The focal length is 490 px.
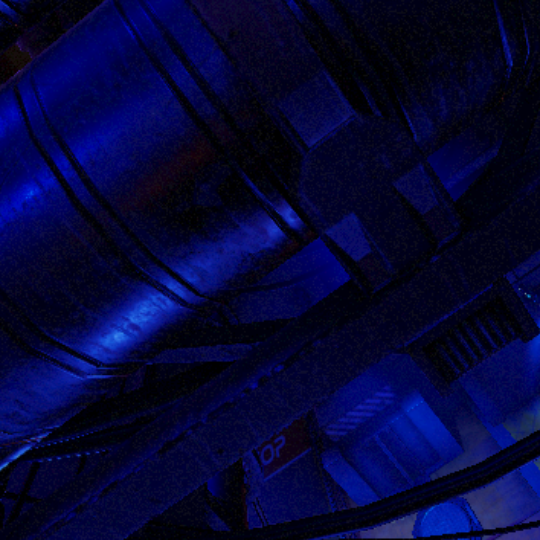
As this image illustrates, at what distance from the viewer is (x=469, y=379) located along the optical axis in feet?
54.6

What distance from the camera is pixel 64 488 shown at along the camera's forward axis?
188 centimetres

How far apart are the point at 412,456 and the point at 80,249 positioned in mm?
17987

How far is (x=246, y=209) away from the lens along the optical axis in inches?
66.7

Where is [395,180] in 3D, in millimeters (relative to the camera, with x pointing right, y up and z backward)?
(367, 268, -1417)

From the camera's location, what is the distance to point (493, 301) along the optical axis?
163 cm

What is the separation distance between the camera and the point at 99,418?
2.89 metres

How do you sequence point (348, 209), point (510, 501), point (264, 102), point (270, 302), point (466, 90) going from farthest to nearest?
point (510, 501) → point (270, 302) → point (466, 90) → point (348, 209) → point (264, 102)

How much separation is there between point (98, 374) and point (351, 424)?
1643 centimetres

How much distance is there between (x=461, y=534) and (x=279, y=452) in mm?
20526

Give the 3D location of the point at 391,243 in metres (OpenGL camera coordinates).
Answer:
(0.37, 0.09, -1.50)

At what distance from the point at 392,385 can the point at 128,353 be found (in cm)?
1708

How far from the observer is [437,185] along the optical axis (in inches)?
56.6

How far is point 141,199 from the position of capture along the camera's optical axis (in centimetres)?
160

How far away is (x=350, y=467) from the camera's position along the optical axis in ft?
57.1

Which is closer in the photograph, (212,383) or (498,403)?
(212,383)

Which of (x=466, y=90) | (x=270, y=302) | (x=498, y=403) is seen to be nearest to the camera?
(x=466, y=90)

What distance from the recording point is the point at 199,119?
1513mm

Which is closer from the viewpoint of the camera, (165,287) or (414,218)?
(414,218)

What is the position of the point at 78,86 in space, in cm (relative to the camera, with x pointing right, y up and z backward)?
(-65, 63, -157)

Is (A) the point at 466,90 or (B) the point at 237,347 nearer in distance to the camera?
(A) the point at 466,90

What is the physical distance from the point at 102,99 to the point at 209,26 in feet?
1.86

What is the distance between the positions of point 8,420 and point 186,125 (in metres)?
1.36
